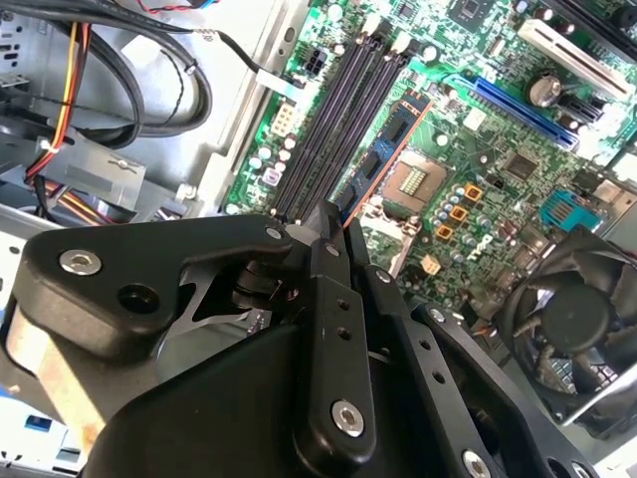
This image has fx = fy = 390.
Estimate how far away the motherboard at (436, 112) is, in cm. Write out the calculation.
Physical span ≈ 23.6 cm
Endpoints: (294, 48), (600, 186)
Apparent span = √((600 - 294)² + (186 - 48)²) = 336 px
Distance = focal length × physical span / apparent span = 390 × 23.6 / 336 = 27.4 cm
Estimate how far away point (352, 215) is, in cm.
14.4
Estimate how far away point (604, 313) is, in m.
0.224
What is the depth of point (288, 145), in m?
0.264
